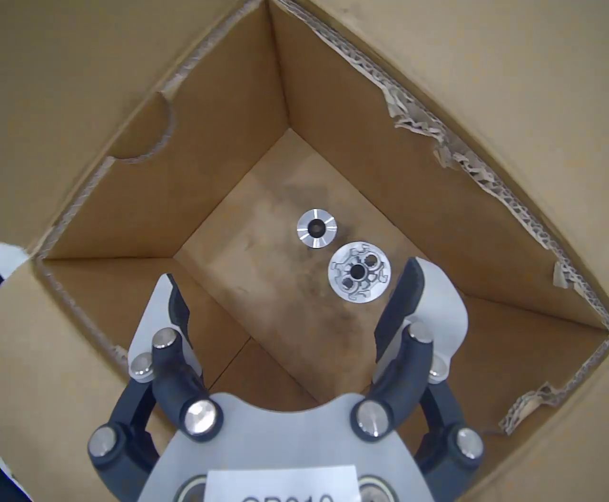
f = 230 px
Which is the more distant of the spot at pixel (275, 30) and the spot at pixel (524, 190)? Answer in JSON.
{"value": "spot at pixel (275, 30)"}
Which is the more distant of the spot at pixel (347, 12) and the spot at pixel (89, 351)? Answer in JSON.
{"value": "spot at pixel (89, 351)"}
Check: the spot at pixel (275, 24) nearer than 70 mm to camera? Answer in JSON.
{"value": false}
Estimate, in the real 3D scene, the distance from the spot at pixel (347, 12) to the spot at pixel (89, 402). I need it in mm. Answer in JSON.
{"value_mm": 269}
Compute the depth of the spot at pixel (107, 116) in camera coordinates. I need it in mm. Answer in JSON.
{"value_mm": 125}
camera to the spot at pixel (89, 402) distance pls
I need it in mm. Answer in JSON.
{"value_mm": 131}
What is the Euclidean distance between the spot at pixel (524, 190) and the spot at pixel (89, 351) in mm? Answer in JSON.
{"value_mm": 264}
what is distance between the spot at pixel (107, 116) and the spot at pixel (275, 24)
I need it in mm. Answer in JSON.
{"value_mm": 120}
